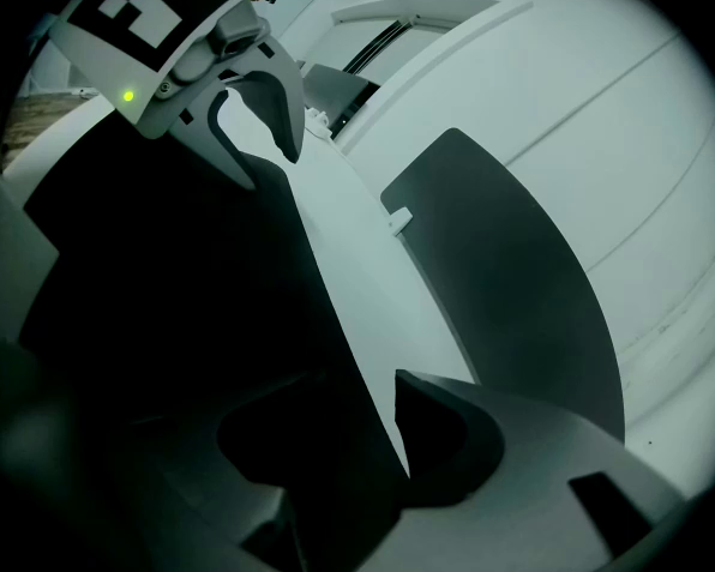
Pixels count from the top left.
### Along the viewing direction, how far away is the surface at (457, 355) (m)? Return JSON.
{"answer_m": 0.33}

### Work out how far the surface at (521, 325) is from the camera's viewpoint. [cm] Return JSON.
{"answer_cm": 26}

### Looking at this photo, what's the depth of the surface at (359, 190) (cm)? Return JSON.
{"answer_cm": 44}

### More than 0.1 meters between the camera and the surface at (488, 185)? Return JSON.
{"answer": true}

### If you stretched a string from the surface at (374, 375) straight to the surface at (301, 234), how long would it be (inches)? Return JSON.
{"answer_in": 7}

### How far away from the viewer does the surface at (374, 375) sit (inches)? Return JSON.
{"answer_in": 7}

